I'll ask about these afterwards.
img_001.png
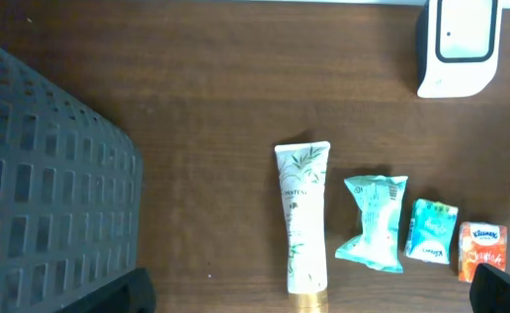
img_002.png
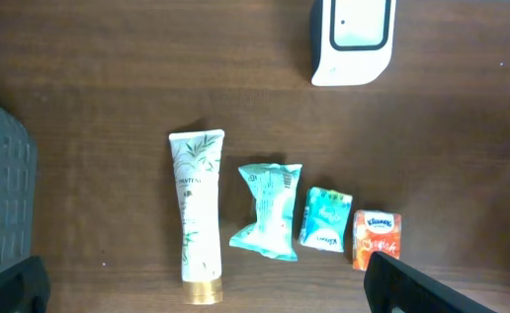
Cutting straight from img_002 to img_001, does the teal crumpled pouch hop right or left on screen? Right
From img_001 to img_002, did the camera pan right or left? Right
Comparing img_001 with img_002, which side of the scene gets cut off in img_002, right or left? Left
